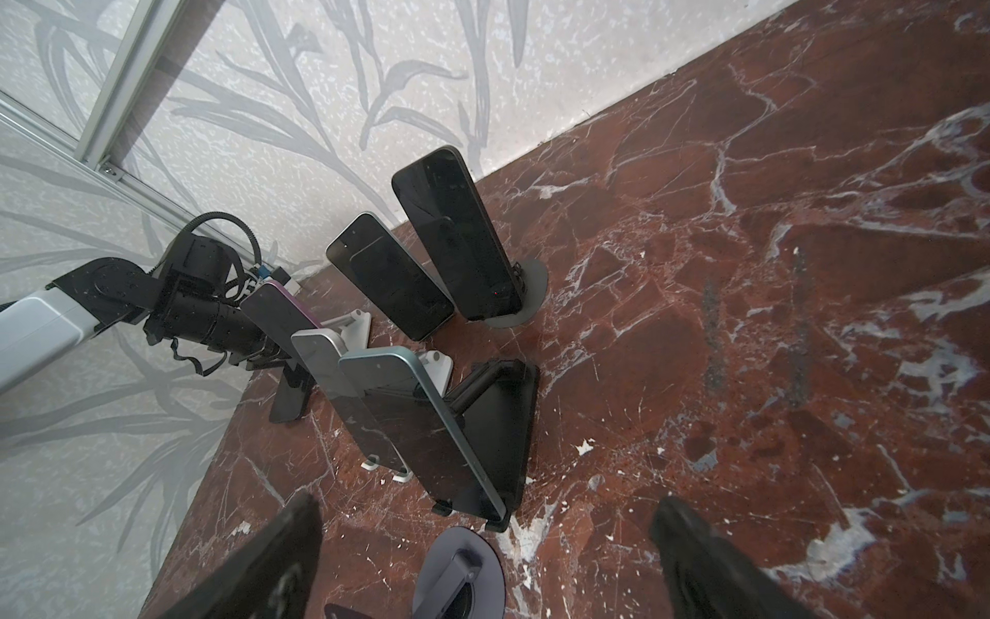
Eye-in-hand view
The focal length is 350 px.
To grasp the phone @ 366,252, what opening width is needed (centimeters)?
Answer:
approx. 6.8 cm
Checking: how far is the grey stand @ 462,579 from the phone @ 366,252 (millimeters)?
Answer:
approx. 294 mm
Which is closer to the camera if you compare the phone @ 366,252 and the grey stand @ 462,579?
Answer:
the grey stand
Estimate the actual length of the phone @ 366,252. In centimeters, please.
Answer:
approx. 14.5 cm
